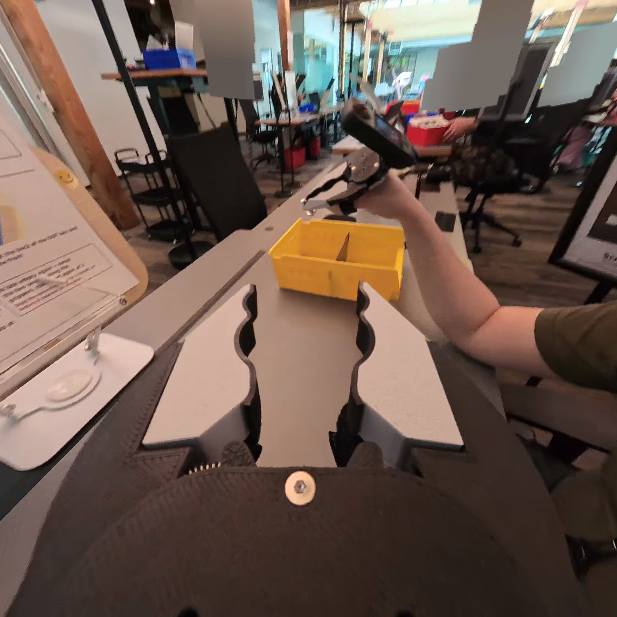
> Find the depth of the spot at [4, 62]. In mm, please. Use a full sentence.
Measured from the camera, the spot at [4, 62] is 2854 mm away.
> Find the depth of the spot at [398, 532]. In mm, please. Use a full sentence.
Measured from the camera, the spot at [398, 532] is 44 mm away.
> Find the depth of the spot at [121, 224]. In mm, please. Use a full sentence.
Measured from the camera, the spot at [121, 224] is 2686 mm away.
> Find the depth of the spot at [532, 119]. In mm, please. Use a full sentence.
Measured from the camera, the spot at [532, 119] is 1670 mm away.
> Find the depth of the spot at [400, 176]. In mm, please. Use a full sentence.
Measured from the camera, the spot at [400, 176] is 1435 mm away.
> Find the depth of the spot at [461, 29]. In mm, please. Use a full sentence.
Measured from the camera, the spot at [461, 29] is 4664 mm away.
